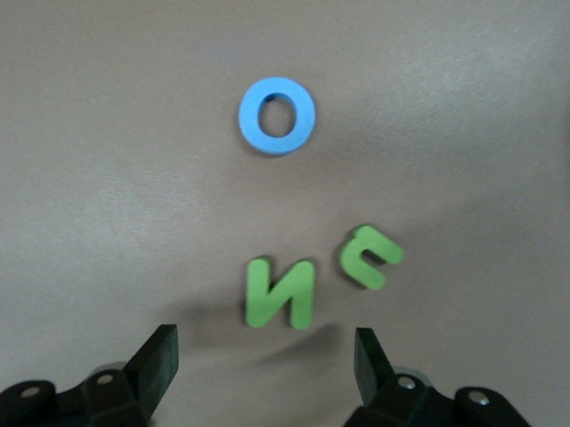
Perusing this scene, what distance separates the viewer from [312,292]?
15.8cm

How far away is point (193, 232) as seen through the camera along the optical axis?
0.16m

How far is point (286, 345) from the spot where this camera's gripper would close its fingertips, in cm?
1.0

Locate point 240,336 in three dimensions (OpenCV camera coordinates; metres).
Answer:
(-0.023, 0.058, 0.166)

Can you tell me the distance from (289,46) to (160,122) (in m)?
0.07

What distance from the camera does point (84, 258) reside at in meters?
0.16

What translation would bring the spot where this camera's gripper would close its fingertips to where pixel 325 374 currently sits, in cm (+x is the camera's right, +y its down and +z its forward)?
(2.9, 1.5, 0.5)

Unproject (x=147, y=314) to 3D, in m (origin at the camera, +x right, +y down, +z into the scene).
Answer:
(-0.067, 0.046, 0.163)

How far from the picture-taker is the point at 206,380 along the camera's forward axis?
0.550 feet

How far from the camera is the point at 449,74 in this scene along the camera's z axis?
0.16 m

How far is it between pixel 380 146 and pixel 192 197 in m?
0.09

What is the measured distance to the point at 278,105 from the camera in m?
0.16

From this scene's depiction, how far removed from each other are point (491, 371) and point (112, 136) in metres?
0.21

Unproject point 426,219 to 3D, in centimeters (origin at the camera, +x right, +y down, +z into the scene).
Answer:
(6.6, 0.1, 16.3)

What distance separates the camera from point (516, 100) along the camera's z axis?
0.522 feet

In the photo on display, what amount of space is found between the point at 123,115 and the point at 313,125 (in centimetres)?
8.5

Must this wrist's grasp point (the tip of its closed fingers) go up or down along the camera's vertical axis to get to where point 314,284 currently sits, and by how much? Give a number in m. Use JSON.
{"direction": "up", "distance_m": 0.030}

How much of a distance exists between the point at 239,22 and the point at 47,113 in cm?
9.5

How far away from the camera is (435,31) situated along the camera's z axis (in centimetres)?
15.5

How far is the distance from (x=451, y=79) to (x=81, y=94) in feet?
0.55

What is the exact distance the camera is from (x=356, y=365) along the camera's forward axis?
0.487 feet

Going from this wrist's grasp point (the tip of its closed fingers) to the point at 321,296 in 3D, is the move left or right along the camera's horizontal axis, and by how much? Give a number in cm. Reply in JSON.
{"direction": "right", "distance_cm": 2.6}
